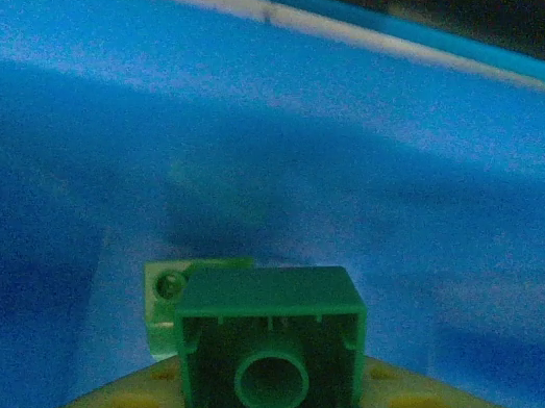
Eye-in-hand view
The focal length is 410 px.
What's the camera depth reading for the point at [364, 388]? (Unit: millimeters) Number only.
72
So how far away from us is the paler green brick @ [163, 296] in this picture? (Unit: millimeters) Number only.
112
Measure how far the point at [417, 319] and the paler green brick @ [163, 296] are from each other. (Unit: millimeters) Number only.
94
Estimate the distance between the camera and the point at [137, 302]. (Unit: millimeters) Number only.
138
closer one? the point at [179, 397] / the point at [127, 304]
point at [179, 397]
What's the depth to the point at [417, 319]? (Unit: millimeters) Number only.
150
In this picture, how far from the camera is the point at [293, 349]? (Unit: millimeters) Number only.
71
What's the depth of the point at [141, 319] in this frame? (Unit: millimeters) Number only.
137
